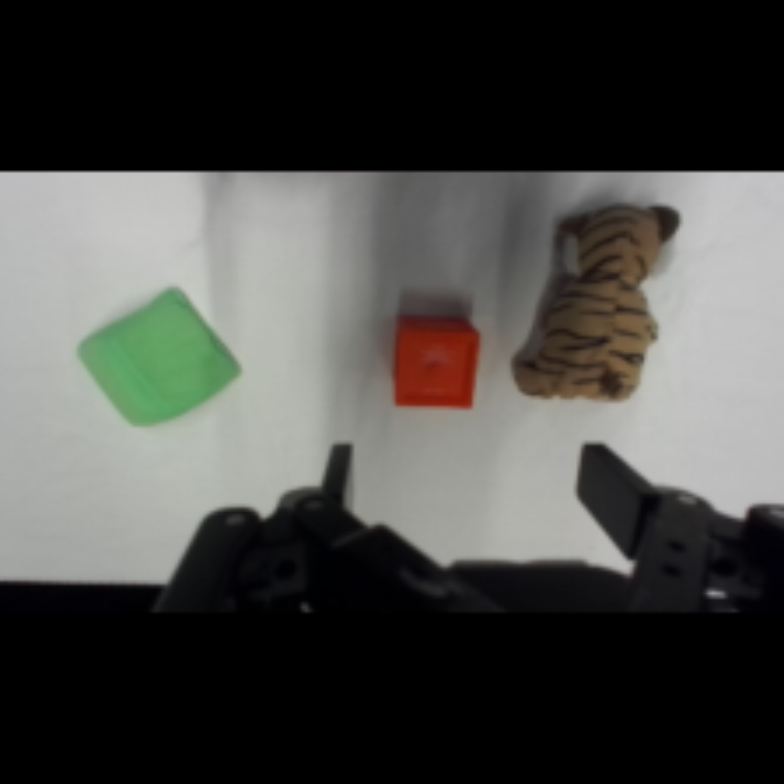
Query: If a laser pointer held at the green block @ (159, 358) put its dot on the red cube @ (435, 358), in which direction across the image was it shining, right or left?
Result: right
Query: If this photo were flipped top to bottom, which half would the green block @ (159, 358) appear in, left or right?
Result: left
